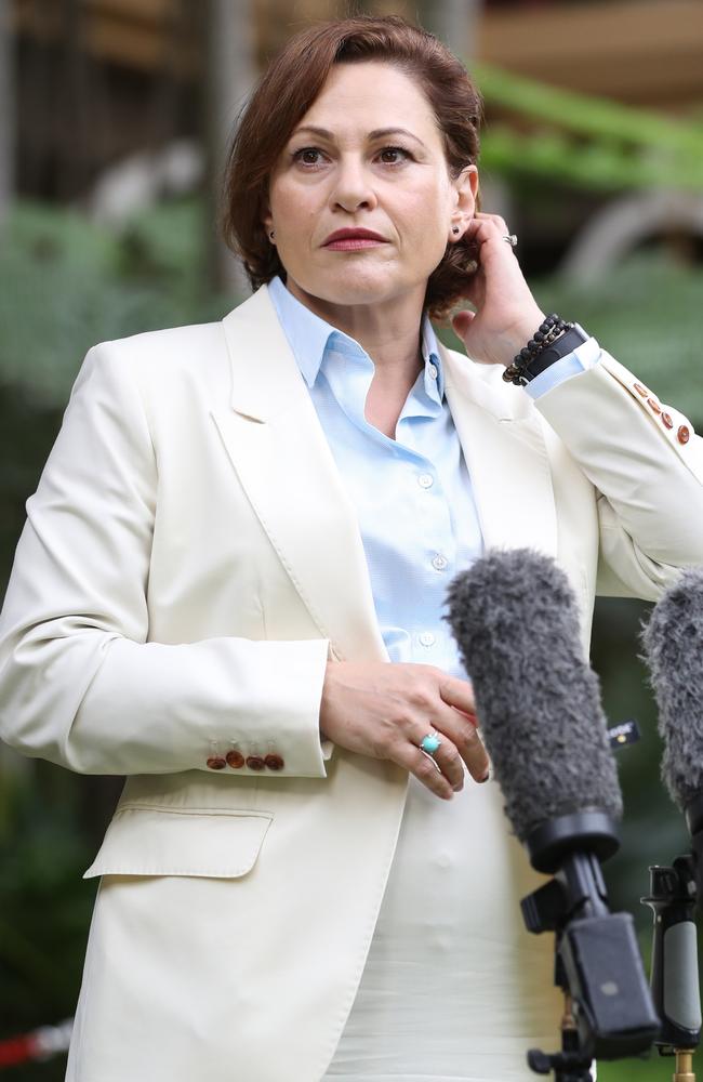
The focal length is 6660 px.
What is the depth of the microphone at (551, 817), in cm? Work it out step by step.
Edges: (498, 551), (591, 1081)
True size across the line of sight ≈ 36.1 cm
Size in pixels = √((591 − 498)² + (1081 − 551)²) = 538 px
Depth = focal length × true size / size in pixels = 6660 × 36.1 / 538 = 446.9 cm
